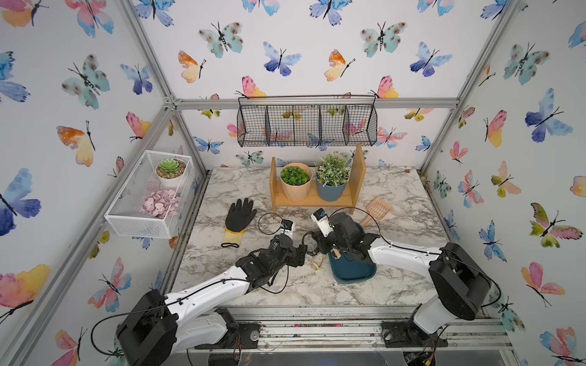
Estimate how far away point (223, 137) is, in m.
1.108
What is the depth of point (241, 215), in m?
1.035
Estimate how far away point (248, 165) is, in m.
1.264
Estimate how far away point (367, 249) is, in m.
0.628
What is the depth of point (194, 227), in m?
1.018
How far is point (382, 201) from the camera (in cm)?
110.6
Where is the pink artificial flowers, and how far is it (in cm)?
(162, 203), 63.9 cm
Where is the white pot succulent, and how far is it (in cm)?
(169, 172), 72.5 cm
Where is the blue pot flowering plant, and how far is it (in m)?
(332, 171), 0.902 m
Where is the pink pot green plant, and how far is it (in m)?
(296, 178), 0.930 m
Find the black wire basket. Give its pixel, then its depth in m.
(353, 121), 0.996 m
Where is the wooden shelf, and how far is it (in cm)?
(359, 161), 86.2 cm
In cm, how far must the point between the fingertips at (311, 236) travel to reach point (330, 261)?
11.6
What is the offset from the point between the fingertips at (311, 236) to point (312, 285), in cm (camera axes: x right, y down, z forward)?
0.5, 18.2, -1.2
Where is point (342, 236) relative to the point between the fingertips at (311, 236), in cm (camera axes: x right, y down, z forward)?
8.9, -3.1, -17.6
